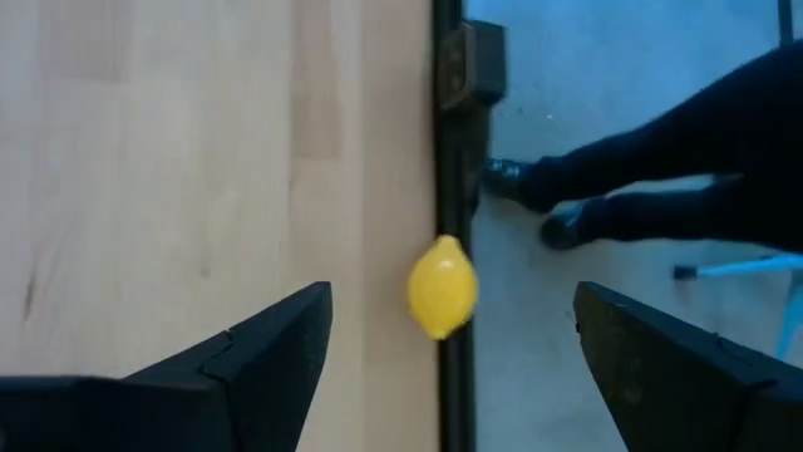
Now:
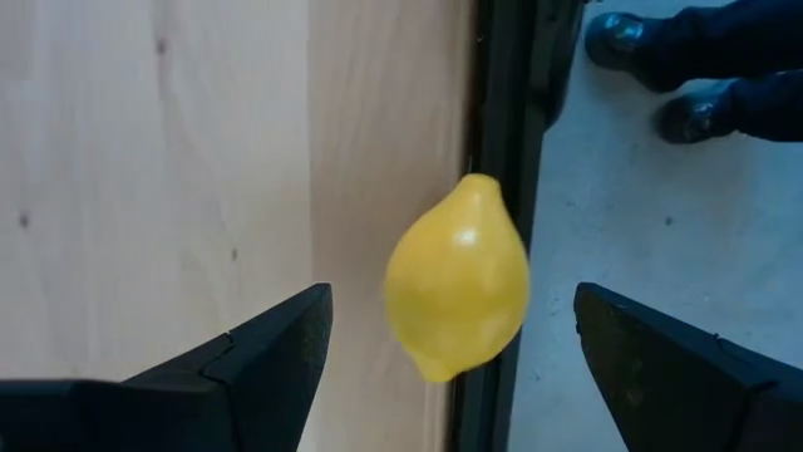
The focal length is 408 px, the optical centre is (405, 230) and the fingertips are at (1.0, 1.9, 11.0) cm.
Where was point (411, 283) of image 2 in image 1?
[420, 286]
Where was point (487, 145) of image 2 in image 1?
[448, 228]
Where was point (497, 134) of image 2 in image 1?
[452, 223]
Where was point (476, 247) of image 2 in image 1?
[451, 268]
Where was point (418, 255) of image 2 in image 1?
[422, 273]
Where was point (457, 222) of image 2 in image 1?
[441, 256]
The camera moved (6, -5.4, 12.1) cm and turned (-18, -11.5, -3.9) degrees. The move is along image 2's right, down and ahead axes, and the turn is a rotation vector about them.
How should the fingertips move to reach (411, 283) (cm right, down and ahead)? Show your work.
In image 1: (420, 286)
Lens distortion: small
Corrected for the turn = (420, 286) rotated by (18, 11.5, 3.9) degrees = (505, 160)
Disparity in y = 160 - 283 = -123 px
Pixels from centre = 160 - 230 = -70 px
Depth = (focal length × move down - pixels from centre × move ahead) / disparity = (408 × (-5.4) - (-70) × 12.1) / (-123) = (-2203.2 - (-847)) / (-123) = -1356.2 / (-123) = 11.0 cm
Right of the camera = (x - centre x) × depth / focal length = (411 - 405) × 11.0 / 408 = 0.2 cm
Down from the camera = (y - centre y) × depth / focal length = (283 - 230) × 11.0 / 408 = 1.4 cm
Offset = (right, down, depth) - fingertips = (0.2, 1.4, 11.0) - (1.0, 1.9, 11.0) = (-0.8, -0.5, 0.0) cm
Between the fingers? yes
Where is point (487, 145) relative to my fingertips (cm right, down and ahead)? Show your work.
In image 1: (448, 228)
Lens distortion: small
Corrected for the turn = (448, 228) rotated by (18, 11.5, 3.9) degrees = (544, 98)
Disparity in x = 544 - 487 = 57 px
Pixels from centre = 544 - 405 = 139 px
Depth = (focal length × move right - pixels from centre × move ahead) / disparity = (408 × 6 - 139 × 12.1) / 57 = (2448 - 1681.9) / 57 = 766.1 / 57 = 13.4 cm
Right of the camera = (x - centre x) × depth / focal length = (487 - 405) × 13.4 / 408 = 2.7 cm
Down from the camera = (y - centre y) × depth / focal length = (145 - 230) × 13.4 / 408 = -2.8 cm
Offset = (right, down, depth) - fingertips = (2.7, -2.8, 13.4) - (1.0, 1.9, 11.0) = (1.7, -4.7, 2.4) cm
Between the fingers? no
